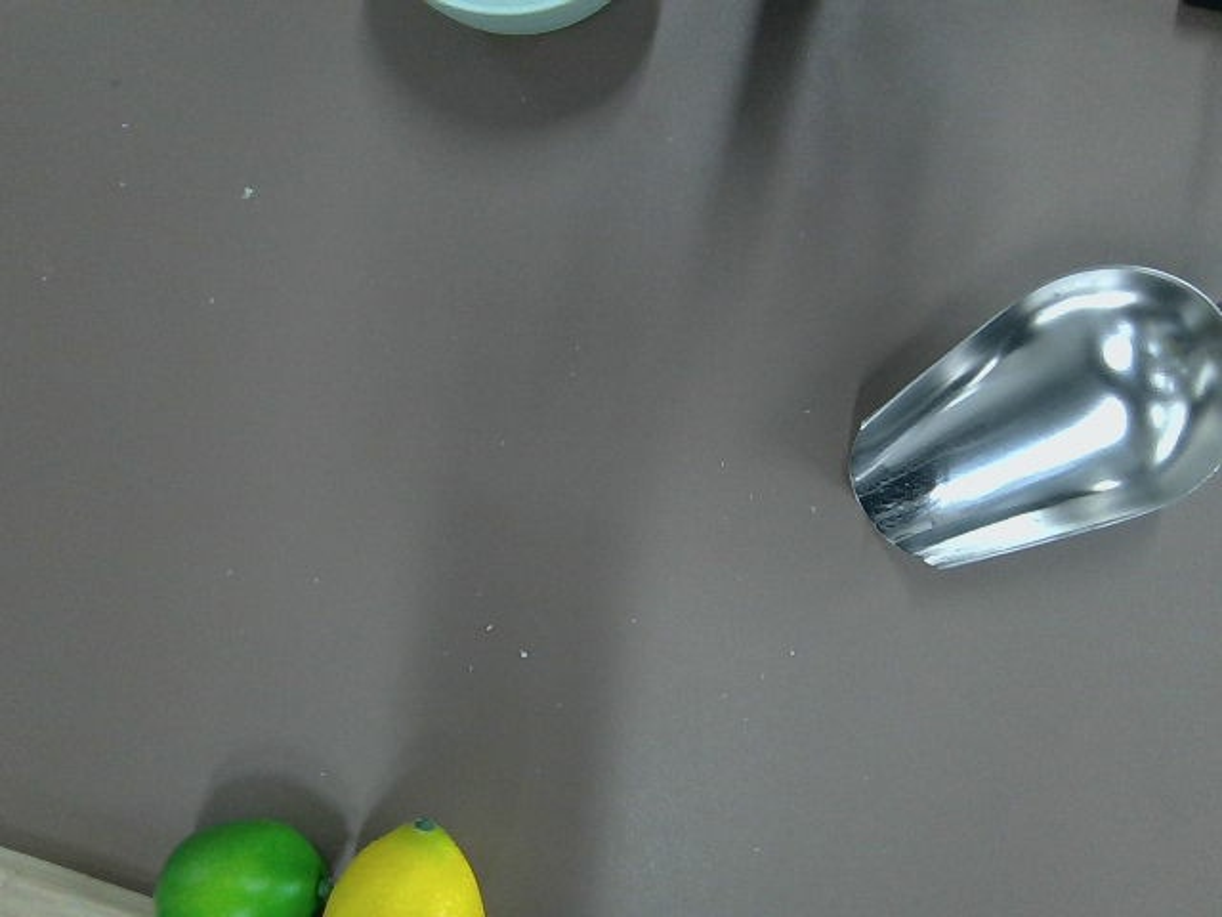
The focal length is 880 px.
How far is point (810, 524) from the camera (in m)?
0.38
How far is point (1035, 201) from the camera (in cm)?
37.2
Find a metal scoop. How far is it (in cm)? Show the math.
Position in the image: (1041, 423)
Endpoints: (1011, 306), (1074, 535)
Span in the image = sqrt((1074 - 1011)^2 + (535 - 306)^2) = 238 px
Physical span ≈ 9.5 cm
Distance from the camera = focal length * physical span / span in the image = 880 * 9.5 / 238 = 35.1 cm
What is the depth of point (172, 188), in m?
0.41
